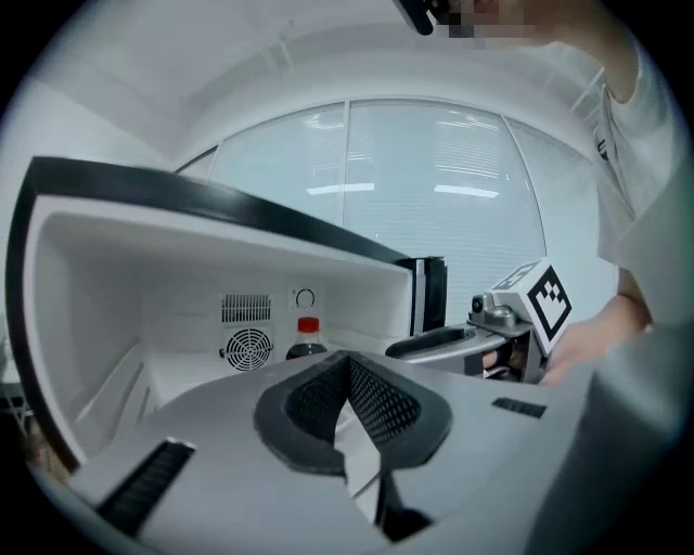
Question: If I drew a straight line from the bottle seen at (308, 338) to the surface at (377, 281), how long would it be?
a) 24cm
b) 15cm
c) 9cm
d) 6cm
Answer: b)

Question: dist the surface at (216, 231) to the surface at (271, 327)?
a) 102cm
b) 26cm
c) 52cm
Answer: b)

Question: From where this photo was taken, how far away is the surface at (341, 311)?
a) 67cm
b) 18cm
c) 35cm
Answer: c)

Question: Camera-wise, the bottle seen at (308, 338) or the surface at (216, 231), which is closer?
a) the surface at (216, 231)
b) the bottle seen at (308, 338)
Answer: a)

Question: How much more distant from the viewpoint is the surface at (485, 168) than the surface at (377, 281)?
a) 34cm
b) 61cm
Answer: a)

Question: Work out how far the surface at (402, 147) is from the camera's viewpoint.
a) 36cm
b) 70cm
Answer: b)

